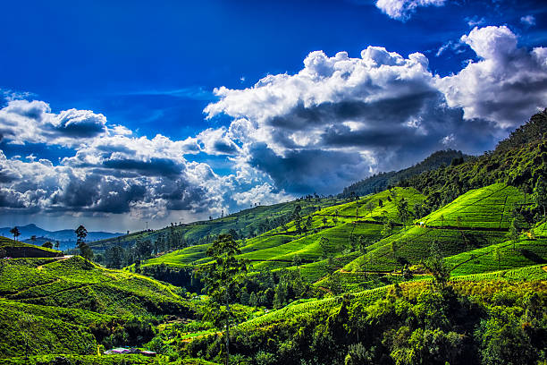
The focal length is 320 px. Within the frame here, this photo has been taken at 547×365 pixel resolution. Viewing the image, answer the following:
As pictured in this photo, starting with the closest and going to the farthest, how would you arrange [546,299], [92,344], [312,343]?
[546,299] < [312,343] < [92,344]

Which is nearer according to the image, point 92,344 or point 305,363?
point 305,363

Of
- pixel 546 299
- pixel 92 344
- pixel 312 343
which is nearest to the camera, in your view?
pixel 546 299

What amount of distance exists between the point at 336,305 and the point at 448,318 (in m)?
19.0

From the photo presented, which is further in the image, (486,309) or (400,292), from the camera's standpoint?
(400,292)

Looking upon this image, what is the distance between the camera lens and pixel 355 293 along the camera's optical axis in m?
66.6

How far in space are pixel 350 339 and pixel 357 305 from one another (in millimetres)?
6251

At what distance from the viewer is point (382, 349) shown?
50.9 m

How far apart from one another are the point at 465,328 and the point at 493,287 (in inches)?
365

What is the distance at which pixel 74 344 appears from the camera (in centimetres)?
6800

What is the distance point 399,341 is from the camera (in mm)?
49344

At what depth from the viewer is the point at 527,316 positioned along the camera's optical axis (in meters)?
44.1

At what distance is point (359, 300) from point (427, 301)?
1288 centimetres

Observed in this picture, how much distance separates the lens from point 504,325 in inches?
1745

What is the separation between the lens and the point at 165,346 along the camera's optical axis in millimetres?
75062

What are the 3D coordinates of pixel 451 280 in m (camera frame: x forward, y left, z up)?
(62.94, -34.70, -19.05)

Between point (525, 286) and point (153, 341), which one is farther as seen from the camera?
point (153, 341)

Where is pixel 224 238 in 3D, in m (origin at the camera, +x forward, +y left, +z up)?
(47.09, 7.09, -8.13)

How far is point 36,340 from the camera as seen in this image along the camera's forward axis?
61.6 meters

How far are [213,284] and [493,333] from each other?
39.5m

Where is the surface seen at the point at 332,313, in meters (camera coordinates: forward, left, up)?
(58.06, -10.67, -23.51)

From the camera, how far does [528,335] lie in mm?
42469

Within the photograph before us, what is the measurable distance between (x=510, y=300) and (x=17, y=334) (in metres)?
84.9
